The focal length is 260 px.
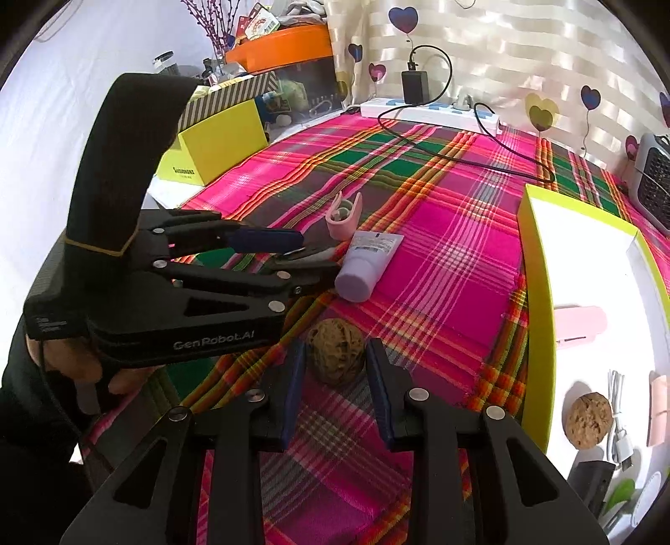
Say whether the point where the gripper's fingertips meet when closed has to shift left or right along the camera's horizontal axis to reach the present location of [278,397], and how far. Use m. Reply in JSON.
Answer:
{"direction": "left", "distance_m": 0.019}

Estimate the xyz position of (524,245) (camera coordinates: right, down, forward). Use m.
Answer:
(0.145, -0.028, 0.156)

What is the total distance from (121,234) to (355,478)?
0.454 feet

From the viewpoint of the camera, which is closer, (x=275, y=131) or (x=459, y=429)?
(x=459, y=429)

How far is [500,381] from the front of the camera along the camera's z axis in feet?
0.357

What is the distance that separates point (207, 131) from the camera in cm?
30.1

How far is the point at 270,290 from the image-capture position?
0.116m

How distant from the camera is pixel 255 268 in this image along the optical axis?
197 millimetres

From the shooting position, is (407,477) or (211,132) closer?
(407,477)

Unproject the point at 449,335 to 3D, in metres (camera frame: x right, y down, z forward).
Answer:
(0.066, 0.030, 0.133)

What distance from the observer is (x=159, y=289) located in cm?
8.4

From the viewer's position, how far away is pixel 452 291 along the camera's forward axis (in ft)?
0.494

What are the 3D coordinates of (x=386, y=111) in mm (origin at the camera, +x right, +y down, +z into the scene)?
(90, -283, 357)

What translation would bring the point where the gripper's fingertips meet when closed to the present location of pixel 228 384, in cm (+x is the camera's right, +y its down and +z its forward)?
(-6.4, 2.5, 0.8)

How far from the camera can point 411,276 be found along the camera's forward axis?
0.164 metres

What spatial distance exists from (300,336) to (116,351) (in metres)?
0.104

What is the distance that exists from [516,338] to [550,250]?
94 mm

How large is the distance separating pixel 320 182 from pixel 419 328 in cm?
19.2

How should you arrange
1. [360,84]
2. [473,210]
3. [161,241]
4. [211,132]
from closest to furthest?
[161,241] < [473,210] < [211,132] < [360,84]

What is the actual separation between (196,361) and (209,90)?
1.278ft

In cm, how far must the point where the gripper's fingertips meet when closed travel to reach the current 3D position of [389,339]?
3.2

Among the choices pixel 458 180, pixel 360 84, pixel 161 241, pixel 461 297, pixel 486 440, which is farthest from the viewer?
pixel 360 84

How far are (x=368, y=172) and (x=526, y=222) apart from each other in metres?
0.171

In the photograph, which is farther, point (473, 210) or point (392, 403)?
point (473, 210)

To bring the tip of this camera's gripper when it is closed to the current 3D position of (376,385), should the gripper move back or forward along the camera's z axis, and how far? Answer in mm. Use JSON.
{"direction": "back", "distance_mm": 40}

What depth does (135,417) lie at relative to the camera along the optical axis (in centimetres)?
12.7

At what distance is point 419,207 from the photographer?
208 mm
